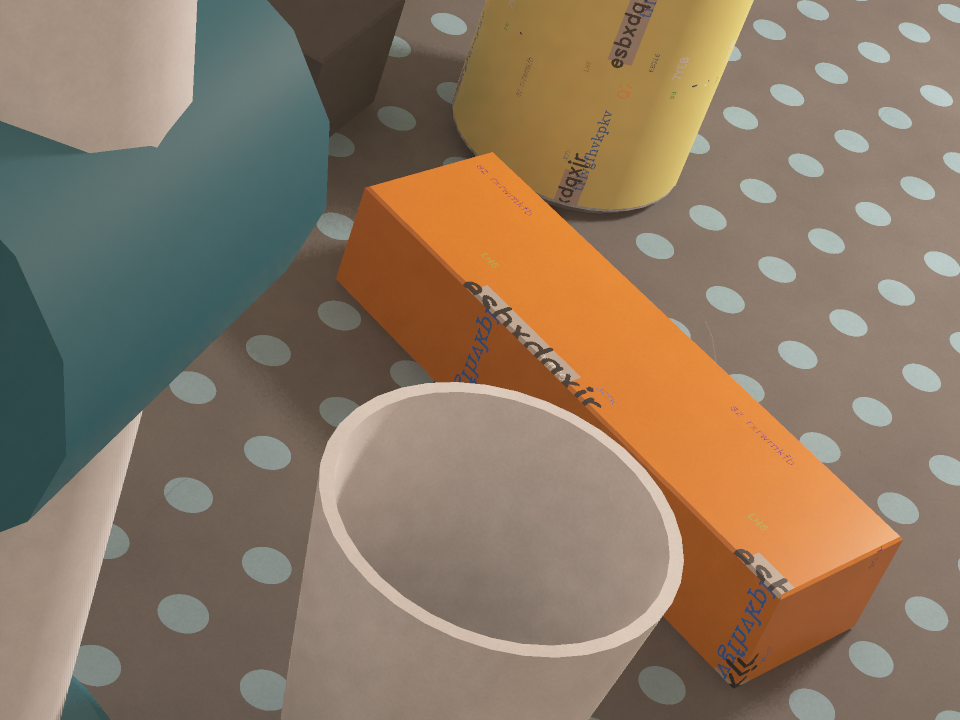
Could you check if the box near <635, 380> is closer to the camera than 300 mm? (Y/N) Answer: N
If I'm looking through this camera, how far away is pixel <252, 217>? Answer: 377 mm
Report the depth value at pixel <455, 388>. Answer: 510 mm
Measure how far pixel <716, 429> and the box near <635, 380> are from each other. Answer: 24 mm
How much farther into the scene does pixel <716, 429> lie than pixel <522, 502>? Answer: 91 mm
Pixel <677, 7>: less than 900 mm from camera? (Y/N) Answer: Y
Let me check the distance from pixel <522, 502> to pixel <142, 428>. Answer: 125 mm
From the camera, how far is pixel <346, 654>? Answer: 478 mm
